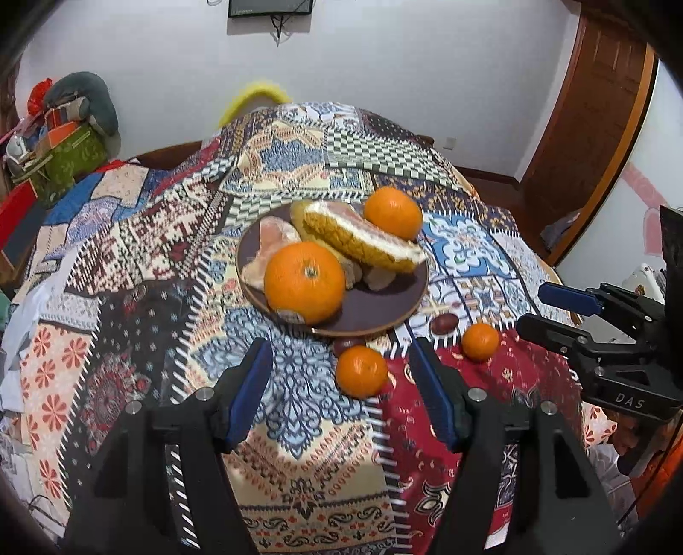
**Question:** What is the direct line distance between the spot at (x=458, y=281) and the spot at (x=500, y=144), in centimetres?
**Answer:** 202.7

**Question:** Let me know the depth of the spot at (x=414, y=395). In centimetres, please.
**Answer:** 17.6

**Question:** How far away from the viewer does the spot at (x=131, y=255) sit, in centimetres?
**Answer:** 23.1

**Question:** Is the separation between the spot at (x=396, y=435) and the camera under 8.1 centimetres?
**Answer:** No.

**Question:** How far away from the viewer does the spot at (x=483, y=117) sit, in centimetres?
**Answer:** 139.6

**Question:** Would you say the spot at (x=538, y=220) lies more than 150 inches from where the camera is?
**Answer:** No.

